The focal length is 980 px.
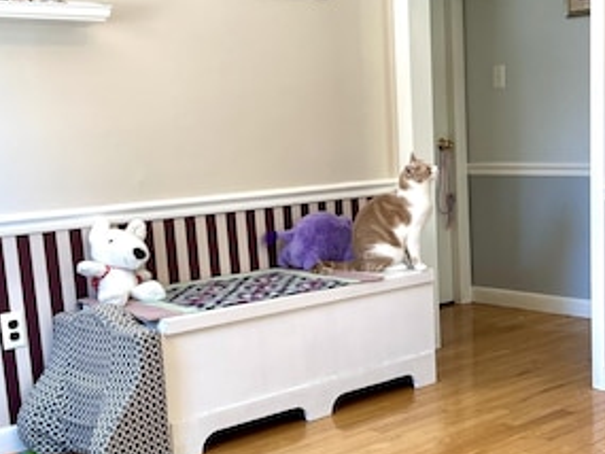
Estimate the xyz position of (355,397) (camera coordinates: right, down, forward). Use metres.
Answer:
(0.20, 0.64, 3.62)

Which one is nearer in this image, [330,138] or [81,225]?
[81,225]

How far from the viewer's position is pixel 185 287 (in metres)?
3.51

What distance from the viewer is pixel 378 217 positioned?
3.67 metres

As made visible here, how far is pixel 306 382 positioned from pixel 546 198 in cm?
206

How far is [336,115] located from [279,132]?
31cm

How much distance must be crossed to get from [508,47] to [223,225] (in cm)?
203

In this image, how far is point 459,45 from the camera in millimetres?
5174

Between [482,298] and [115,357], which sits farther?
[482,298]

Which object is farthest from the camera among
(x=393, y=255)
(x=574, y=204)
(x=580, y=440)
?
(x=574, y=204)

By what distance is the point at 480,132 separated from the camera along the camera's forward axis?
5169 mm

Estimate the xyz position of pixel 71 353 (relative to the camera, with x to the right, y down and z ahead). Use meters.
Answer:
(-0.73, 0.40, 3.16)

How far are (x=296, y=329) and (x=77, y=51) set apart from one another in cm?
116

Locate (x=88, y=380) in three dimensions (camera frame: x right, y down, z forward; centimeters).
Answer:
(-66, 48, 308)

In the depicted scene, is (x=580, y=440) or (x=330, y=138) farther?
(x=330, y=138)

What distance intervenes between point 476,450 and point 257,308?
84 centimetres

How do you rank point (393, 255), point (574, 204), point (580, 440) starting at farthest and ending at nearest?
point (574, 204) > point (393, 255) > point (580, 440)

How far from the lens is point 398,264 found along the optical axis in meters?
3.67

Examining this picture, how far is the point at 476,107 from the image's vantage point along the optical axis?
17.0 ft

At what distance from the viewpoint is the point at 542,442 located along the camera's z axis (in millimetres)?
2966

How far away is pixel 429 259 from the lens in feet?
13.9

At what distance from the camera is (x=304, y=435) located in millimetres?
3219

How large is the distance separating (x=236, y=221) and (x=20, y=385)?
3.27ft
